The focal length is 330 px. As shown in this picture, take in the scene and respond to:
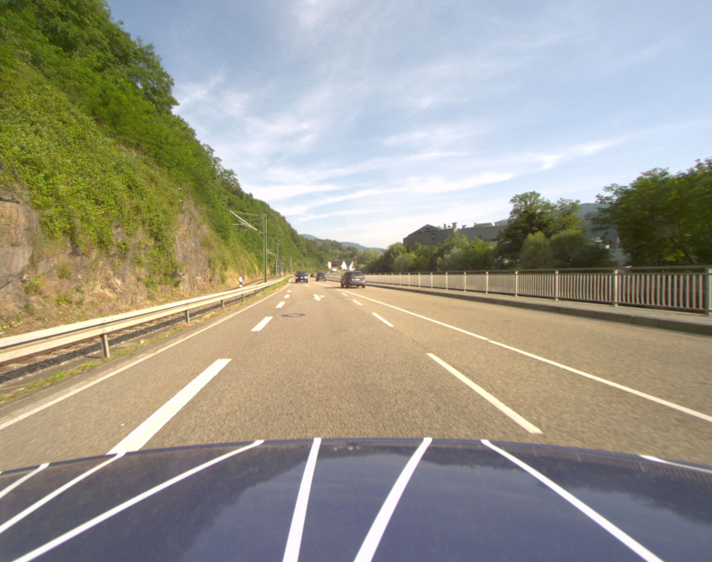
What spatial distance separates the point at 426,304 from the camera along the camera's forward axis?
16.0 metres

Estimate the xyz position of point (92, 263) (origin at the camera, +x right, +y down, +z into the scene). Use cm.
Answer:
(-1322, -88, 1479)

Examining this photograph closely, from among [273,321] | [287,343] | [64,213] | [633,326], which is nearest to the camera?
[287,343]

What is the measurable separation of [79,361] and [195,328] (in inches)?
132

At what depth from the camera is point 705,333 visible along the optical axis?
766cm

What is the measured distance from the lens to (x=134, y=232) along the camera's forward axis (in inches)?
696

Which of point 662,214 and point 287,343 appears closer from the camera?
point 287,343

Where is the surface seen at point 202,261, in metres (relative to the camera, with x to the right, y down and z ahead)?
(-15.86, -1.97, 31.78)

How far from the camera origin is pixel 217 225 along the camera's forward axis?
46939mm

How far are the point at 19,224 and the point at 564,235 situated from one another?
4929cm

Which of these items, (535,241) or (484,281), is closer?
(484,281)

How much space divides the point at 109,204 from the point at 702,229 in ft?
157

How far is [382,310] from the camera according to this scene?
45.4 ft

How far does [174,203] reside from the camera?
27.1m

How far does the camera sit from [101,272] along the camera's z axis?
50.1ft

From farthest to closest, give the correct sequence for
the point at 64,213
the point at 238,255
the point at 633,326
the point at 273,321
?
the point at 238,255, the point at 64,213, the point at 273,321, the point at 633,326

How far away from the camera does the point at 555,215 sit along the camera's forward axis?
2074 inches

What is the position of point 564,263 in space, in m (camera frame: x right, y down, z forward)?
(24.00, -2.01, 41.52)

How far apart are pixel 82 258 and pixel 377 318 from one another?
1424 centimetres

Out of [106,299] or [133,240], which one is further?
[133,240]

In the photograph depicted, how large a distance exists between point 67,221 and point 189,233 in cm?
1622

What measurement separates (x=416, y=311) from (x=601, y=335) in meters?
5.87

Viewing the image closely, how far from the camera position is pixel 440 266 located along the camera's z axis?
7021cm
